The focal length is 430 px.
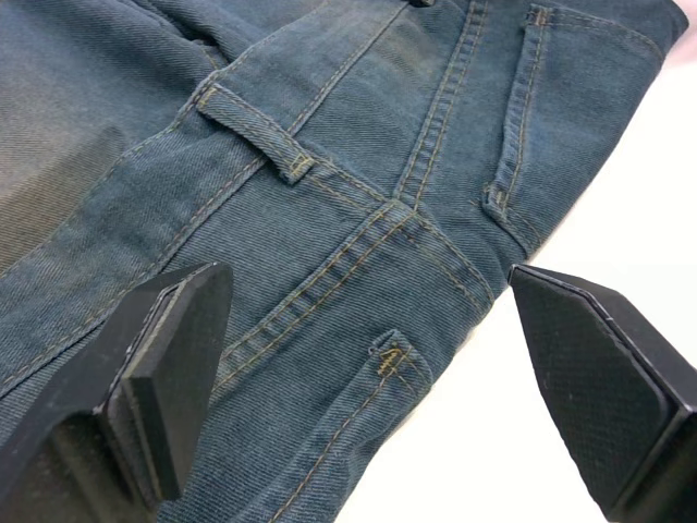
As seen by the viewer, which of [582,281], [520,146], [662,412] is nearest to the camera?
[662,412]

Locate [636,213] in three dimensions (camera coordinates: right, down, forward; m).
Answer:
(0.156, -0.026, 0.228)

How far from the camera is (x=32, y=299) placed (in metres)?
0.14

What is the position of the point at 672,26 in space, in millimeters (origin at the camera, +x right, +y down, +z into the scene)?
(201, -145, 261)

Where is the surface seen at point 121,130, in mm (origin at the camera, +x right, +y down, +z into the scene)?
(-96, -56, 181)

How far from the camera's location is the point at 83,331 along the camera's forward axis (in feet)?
0.45

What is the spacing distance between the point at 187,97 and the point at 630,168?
9.44 inches

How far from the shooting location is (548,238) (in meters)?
0.20

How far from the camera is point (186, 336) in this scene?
72 millimetres

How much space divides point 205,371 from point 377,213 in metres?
0.12

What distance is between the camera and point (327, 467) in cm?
14.8

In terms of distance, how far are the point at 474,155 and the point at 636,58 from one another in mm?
125

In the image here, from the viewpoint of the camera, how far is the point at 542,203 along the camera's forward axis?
0.20m

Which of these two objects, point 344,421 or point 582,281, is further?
point 344,421

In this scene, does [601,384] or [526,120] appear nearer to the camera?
[601,384]

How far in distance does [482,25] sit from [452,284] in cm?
16.7

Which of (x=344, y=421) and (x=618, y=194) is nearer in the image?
(x=344, y=421)

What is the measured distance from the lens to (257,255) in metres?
0.17

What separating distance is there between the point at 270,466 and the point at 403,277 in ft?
0.29

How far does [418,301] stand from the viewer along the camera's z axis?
0.587ft

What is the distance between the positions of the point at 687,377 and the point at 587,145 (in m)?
0.19

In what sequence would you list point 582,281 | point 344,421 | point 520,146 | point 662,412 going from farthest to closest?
1. point 520,146
2. point 344,421
3. point 582,281
4. point 662,412

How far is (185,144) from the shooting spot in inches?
6.87
